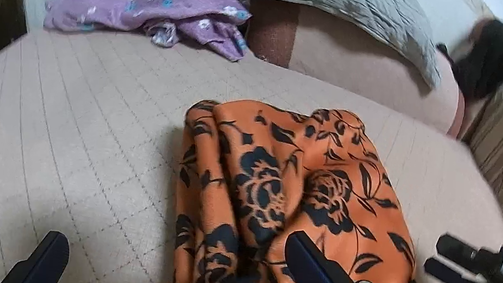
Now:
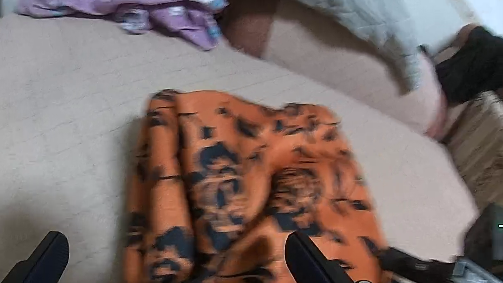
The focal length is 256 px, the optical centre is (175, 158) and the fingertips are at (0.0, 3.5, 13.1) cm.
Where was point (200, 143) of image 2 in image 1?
[240, 149]
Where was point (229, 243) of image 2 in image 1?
[271, 238]
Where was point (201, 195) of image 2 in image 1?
[246, 194]
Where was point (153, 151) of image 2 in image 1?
[199, 157]
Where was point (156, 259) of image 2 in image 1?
[207, 255]
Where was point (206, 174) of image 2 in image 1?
[250, 175]
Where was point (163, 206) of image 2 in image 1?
[211, 206]
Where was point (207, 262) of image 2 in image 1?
[252, 255]
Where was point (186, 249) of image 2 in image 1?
[233, 244]
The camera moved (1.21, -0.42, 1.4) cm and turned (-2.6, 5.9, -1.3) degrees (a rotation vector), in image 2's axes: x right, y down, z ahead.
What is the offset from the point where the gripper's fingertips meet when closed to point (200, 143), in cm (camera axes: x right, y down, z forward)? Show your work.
Same point in image 1: (240, 149)
Lens distortion: too large to triangulate
Depth by eye ≈ 15.8 cm
Right of the camera = (x - centre x) × depth / focal length = (200 - 175) × 15.8 / 256 = 1.5 cm
Down from the camera = (y - centre y) × depth / focal length = (143 - 158) × 15.8 / 256 = -0.9 cm
Offset = (right, down, depth) - fingertips = (1.5, -0.9, 15.8) - (0.0, 3.5, 13.1) = (1.5, -4.4, 2.7) cm
Would the fingertips close on that exact spot? no
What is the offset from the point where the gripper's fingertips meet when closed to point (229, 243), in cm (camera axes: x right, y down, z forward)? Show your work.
Same point in image 1: (271, 238)
Lens distortion: too large to triangulate
Depth by eye ≈ 12.7 cm
Right of the camera ≈ 2.8 cm
Down from the camera ≈ 4.5 cm
Offset = (right, down, depth) - fingertips = (2.8, 4.5, 12.7) - (0.0, 3.5, 13.1) = (2.8, 1.0, -0.4) cm
Would the fingertips close on that exact spot? maybe
